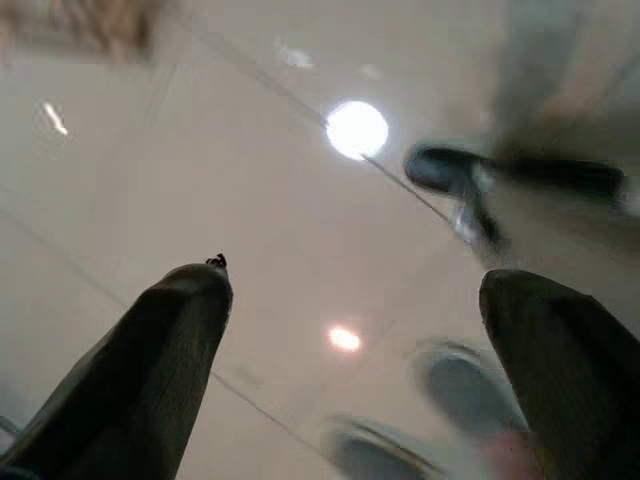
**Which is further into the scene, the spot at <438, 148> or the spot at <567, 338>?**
The spot at <438, 148>

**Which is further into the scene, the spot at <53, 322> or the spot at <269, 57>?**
The spot at <53, 322>

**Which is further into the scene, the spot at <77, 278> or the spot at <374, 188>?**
The spot at <77, 278>

